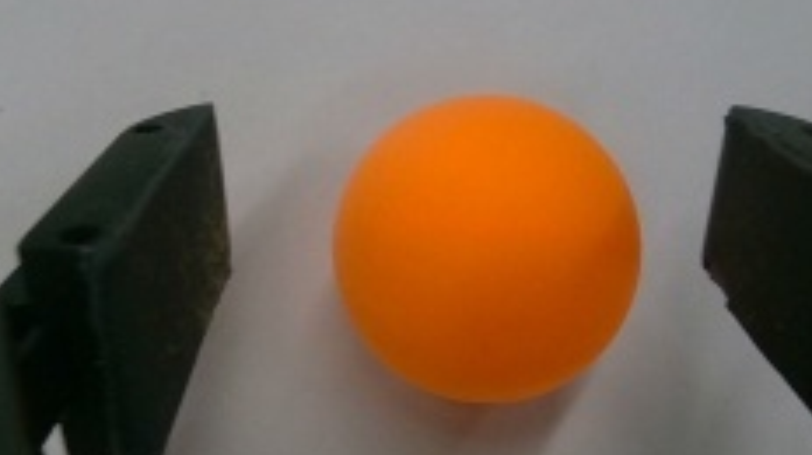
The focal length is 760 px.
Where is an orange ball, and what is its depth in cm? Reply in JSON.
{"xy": [484, 232], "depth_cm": 8.3}
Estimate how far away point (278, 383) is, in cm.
10.9
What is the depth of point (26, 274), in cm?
6.8
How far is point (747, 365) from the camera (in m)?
0.12
